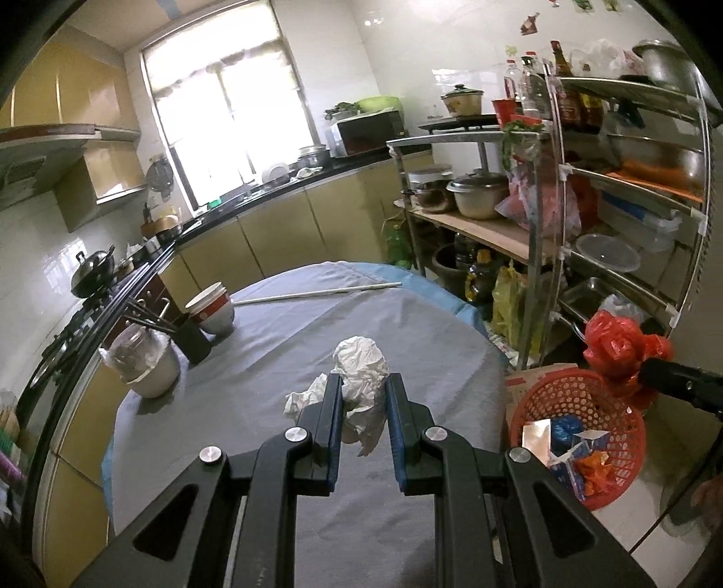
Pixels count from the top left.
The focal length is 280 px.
Point to a lidded white pot.
Answer:
x=144, y=362
Which one's further back, the black chopstick holder or the surface at x=207, y=195?
Answer:
surface at x=207, y=195
From the camera, how far is the crumpled white paper ball (inches)? Number only.
Answer:
4.8
Where in the image do you see the basket, and how far from the camera (in inches)?
Answer:
x=565, y=399, 14.9 inches
Is the surface at x=214, y=305 further back in the scene than the surface at x=259, y=201? (Y/N)
Answer:
N
